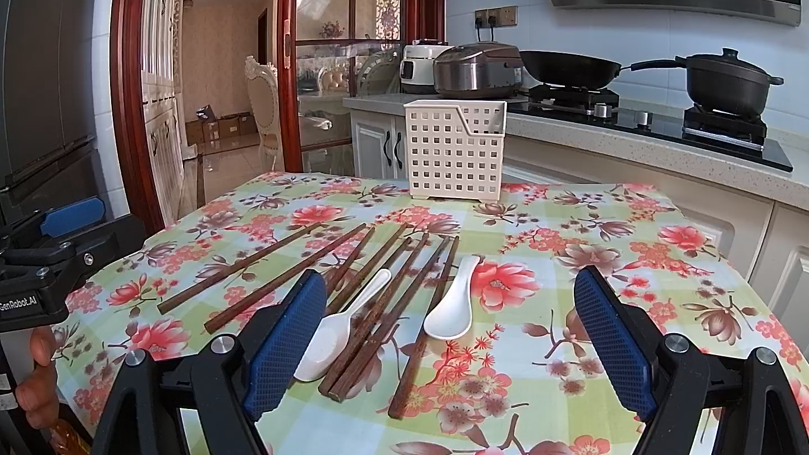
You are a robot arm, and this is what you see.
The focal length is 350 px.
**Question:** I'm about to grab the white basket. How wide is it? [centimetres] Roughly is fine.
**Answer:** approx. 14 centimetres

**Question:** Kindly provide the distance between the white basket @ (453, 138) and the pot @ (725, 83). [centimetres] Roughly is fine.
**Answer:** approx. 60 centimetres

